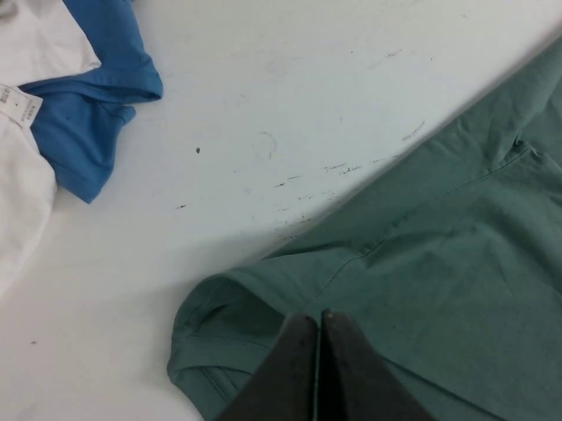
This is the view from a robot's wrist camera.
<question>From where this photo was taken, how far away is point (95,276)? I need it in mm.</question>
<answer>408 millimetres</answer>
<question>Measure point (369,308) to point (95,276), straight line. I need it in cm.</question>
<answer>21 centimetres</answer>
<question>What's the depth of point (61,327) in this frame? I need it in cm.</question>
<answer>40 centimetres</answer>
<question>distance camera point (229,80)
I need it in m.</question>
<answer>0.44 metres</answer>
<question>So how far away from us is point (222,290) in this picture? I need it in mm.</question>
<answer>398 millimetres</answer>
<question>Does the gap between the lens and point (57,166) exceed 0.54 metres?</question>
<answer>No</answer>
